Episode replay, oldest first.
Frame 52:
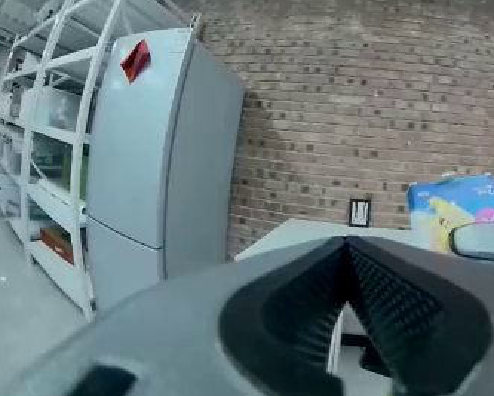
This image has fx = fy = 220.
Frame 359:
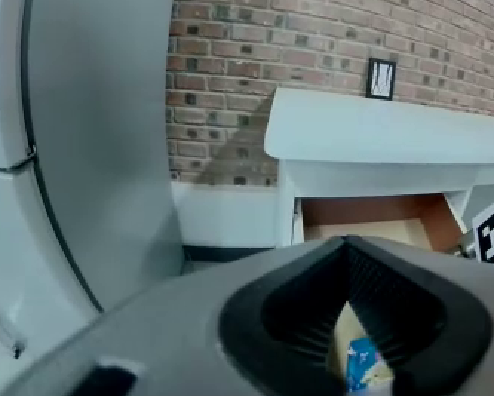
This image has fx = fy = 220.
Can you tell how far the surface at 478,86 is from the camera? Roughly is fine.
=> Around 562 mm.
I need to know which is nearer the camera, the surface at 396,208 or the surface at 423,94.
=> The surface at 396,208.
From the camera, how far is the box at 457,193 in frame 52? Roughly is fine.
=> Around 143 mm.
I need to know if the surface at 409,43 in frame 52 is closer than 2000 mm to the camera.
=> Yes.
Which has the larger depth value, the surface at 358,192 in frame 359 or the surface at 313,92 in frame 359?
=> The surface at 313,92 in frame 359.
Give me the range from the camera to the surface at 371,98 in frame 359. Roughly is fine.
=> Around 654 mm.
